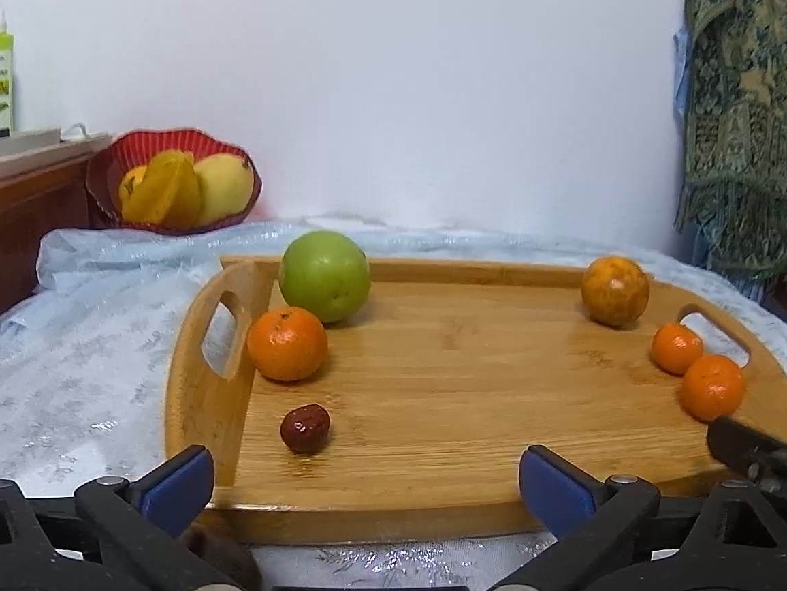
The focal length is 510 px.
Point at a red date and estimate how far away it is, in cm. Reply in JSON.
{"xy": [305, 429], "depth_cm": 21.2}
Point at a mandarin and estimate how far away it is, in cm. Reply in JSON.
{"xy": [286, 344], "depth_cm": 25.5}
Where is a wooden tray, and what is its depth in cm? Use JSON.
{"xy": [440, 375], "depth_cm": 28.5}
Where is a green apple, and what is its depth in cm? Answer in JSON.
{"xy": [325, 276], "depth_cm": 30.3}
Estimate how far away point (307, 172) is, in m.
0.727
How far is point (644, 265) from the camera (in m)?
0.582
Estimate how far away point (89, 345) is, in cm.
31.3
